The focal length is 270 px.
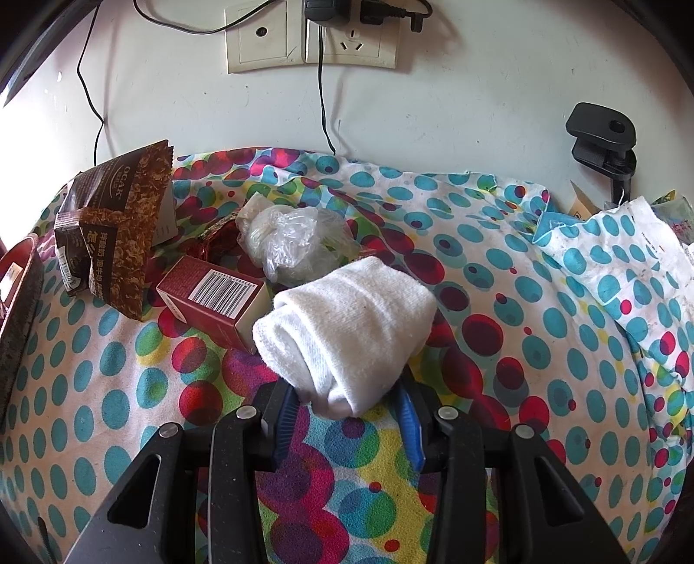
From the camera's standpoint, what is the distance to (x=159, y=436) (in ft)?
0.183

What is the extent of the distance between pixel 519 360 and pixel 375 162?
23.8cm

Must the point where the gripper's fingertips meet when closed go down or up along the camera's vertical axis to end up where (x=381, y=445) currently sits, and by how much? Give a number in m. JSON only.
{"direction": "down", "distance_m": 0.032}

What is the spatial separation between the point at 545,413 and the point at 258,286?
170mm

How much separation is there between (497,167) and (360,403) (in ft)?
0.961

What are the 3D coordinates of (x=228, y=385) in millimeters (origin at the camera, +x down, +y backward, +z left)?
(46, -118, 60)

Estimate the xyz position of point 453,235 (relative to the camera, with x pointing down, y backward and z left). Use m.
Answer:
(-0.048, -0.202, -0.086)

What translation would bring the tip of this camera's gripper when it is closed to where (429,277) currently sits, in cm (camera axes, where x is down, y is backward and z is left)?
(-4.7, -4.1, -5.3)

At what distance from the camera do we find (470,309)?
15.4 centimetres

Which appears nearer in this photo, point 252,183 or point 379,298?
point 379,298

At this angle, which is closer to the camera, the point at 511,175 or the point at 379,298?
the point at 379,298

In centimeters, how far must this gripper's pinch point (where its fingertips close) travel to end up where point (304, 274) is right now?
5.3

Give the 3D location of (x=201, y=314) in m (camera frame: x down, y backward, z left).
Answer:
(0.010, -0.115, 0.071)

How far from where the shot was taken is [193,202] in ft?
0.714

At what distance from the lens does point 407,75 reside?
0.186m

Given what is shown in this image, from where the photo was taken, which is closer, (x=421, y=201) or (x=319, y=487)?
(x=319, y=487)

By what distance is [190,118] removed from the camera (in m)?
0.226

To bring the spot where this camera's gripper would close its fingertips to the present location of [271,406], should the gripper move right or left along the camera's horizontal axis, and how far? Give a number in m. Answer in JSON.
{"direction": "left", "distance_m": 0.026}

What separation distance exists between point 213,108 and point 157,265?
196 millimetres

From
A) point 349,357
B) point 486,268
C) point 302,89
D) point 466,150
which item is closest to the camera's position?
point 349,357

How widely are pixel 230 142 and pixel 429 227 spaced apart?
9.60 inches

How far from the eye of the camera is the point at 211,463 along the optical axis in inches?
1.99

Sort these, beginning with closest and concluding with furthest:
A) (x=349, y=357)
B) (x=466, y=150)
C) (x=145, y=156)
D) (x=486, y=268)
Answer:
(x=349, y=357), (x=145, y=156), (x=486, y=268), (x=466, y=150)

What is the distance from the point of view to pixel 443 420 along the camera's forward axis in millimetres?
70

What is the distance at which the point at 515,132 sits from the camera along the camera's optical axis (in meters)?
0.206

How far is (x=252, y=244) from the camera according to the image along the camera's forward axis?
14.4 cm

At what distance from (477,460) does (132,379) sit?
16.9cm
